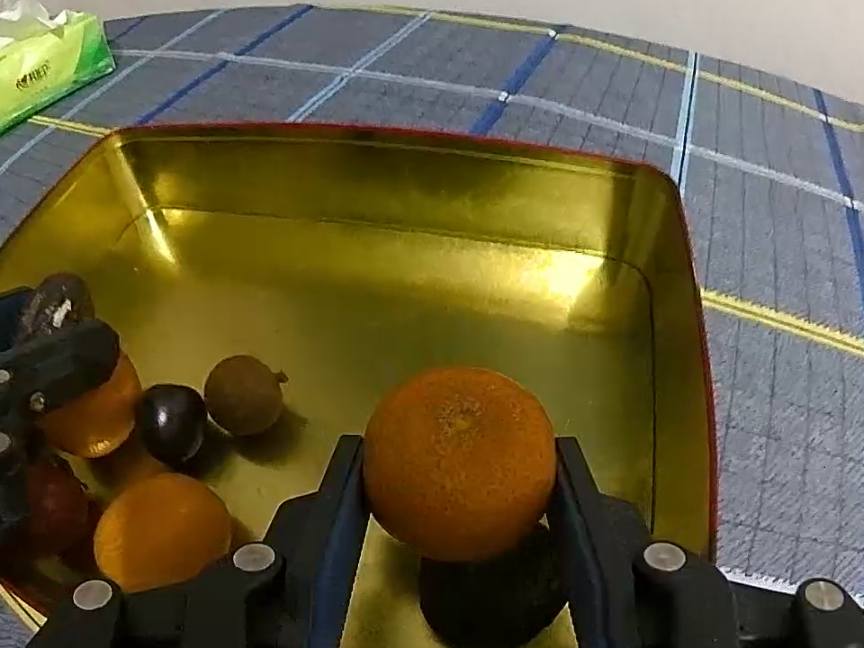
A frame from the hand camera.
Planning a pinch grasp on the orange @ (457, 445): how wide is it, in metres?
0.037 metres
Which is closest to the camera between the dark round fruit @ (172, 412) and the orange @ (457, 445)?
the orange
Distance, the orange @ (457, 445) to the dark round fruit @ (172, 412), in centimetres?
9.6 centimetres
